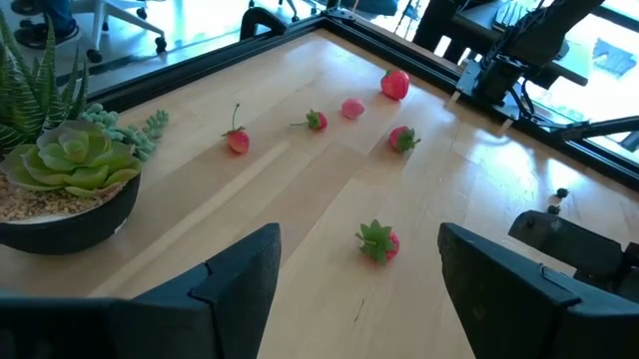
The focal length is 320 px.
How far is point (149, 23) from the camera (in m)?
2.175
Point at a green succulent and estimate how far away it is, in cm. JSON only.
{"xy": [74, 161], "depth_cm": 20.1}
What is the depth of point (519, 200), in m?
0.451
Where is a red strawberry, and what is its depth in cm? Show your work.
Position in the image: (402, 135)
Edge pixels: (391, 145), (414, 131)
Size in pixels = √((414 − 391)² + (145 − 131)²) = 27 px
Actual size ≈ 3.5 cm
Distance = focal length × actual size / size in pixels = 320 × 3.5 / 27 = 41.5 cm
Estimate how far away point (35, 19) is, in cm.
185.0
